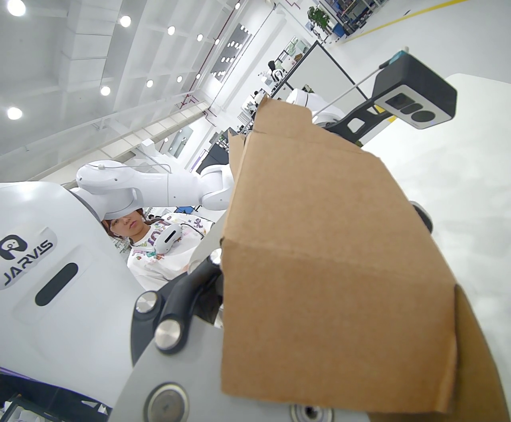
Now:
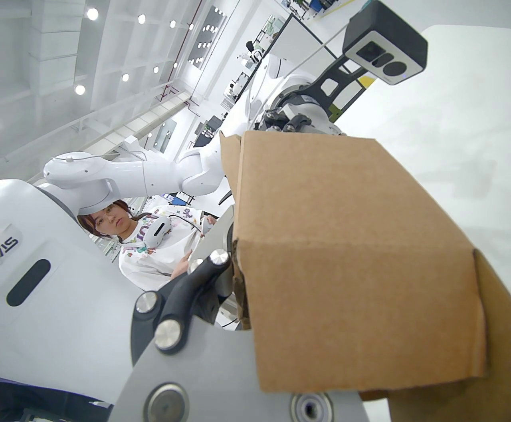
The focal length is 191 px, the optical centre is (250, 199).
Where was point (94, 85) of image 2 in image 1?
[119, 88]
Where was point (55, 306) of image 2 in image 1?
[76, 311]
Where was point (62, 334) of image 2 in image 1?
[79, 339]
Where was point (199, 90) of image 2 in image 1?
[217, 102]
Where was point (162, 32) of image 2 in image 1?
[189, 44]
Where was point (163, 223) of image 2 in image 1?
[174, 231]
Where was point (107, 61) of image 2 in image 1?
[135, 66]
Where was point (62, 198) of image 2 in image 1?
[91, 203]
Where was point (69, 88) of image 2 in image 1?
[95, 88]
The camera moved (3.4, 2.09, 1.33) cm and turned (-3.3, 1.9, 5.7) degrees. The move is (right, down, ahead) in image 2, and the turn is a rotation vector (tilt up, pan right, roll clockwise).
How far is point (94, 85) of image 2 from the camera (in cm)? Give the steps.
Match in image 1: (119, 88)
Lens distortion: too large to triangulate
Estimated depth ≈ 392.4 cm
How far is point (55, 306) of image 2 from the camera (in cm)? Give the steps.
Match in image 1: (76, 311)
Lens distortion: too large to triangulate
Estimated depth ≈ 25.6 cm
